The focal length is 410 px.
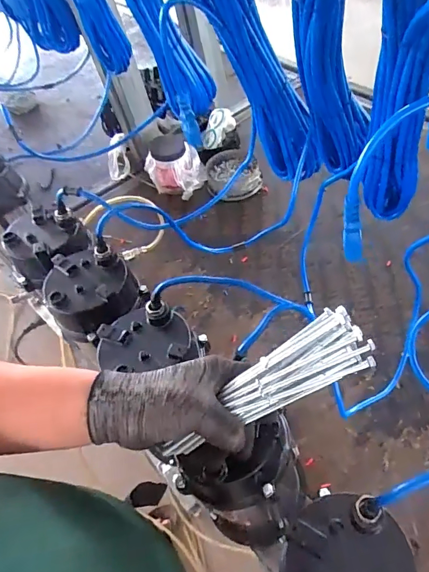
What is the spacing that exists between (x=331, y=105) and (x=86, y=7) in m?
0.615

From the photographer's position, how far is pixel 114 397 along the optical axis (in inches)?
14.33

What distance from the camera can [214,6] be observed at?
487 millimetres

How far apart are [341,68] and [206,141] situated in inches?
28.02

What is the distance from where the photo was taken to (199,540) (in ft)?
4.121

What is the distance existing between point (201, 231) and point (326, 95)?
602 millimetres

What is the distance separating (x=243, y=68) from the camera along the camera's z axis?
54.0 centimetres

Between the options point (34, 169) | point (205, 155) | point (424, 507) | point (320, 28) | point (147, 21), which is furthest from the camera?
point (34, 169)

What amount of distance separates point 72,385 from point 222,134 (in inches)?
33.94

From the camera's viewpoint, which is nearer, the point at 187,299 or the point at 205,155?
the point at 187,299

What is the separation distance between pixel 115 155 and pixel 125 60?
33.6 centimetres

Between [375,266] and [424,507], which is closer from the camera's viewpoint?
[424,507]

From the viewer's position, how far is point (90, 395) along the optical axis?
1.202ft

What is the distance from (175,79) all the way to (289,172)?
10.88 inches

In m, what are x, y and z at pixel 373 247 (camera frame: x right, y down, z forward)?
(0.355, -0.085, 0.868)

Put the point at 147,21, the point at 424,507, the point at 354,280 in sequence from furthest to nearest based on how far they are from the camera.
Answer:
the point at 354,280 > the point at 147,21 > the point at 424,507

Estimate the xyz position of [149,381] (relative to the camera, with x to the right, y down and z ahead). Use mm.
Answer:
(-52, 81, 371)

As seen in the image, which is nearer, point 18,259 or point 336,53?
point 336,53

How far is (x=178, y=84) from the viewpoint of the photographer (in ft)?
2.403

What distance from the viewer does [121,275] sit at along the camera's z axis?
602mm

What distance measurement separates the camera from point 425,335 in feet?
2.319

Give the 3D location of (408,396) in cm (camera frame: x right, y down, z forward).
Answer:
(32.5, 18.5, 65.0)

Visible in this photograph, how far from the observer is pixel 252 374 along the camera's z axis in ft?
1.243
